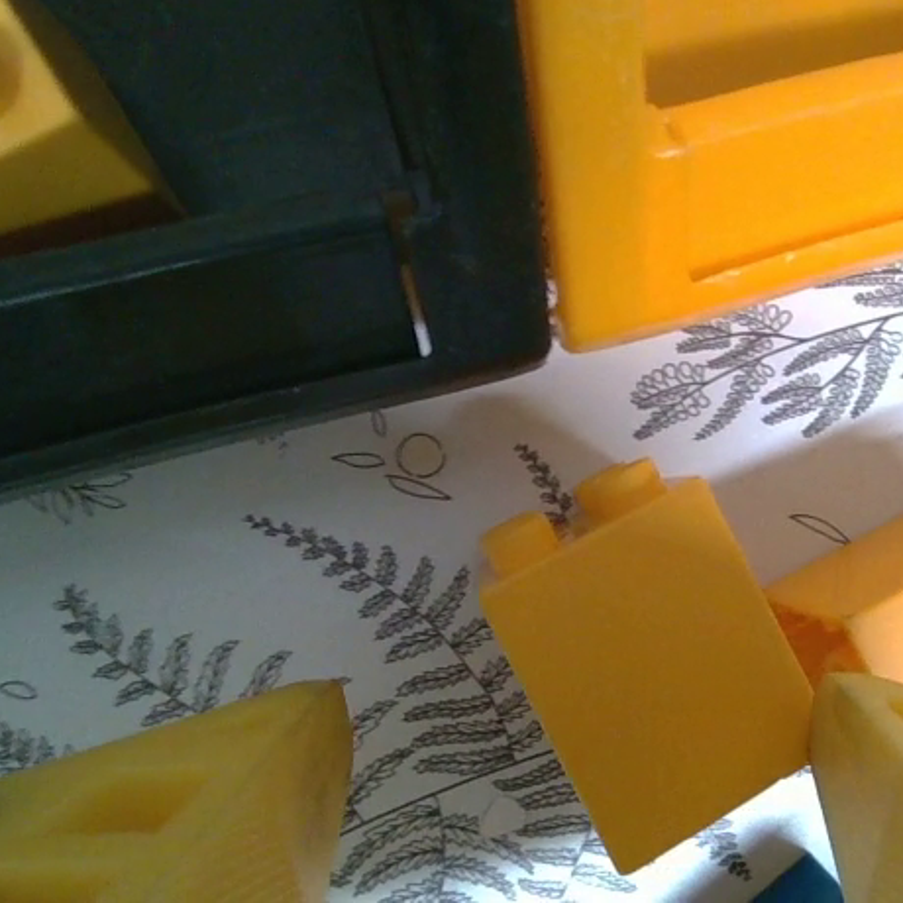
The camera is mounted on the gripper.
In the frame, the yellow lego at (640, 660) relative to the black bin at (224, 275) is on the right.
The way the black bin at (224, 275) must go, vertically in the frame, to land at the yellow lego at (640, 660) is down.
